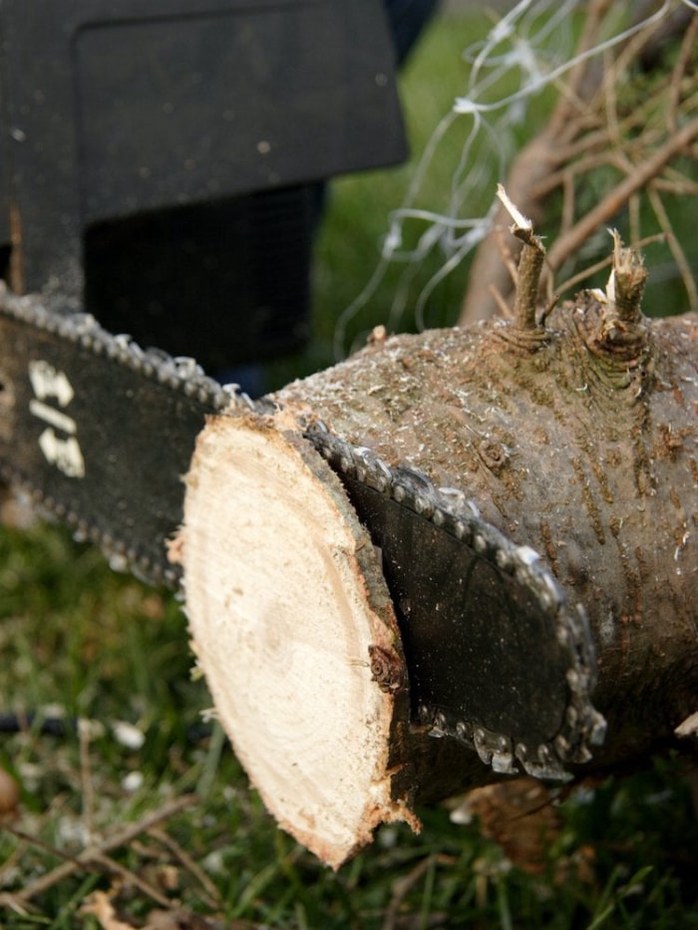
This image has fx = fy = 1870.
[request] From this vantage point, how far off is the cut log @ (291, 631)? Reply in plain English.
[reply] 66 centimeters or so.
